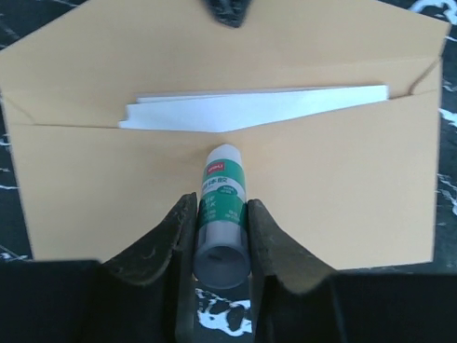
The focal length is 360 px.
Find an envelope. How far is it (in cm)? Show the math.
Pixel: (343, 177)
Edges: (2, 105), (439, 118)
Size in pixels = √((439 - 2)² + (118 - 105)²) = 437 px
Physical size ≈ 22.2 cm
Distance = focal length · physical size / size in pixels = 360 · 22.2 / 437 = 18.3 cm
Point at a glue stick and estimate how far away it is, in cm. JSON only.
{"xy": [221, 256], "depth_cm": 11.5}
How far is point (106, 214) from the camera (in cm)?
19.4
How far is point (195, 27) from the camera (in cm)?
17.6
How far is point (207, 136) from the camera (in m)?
0.186
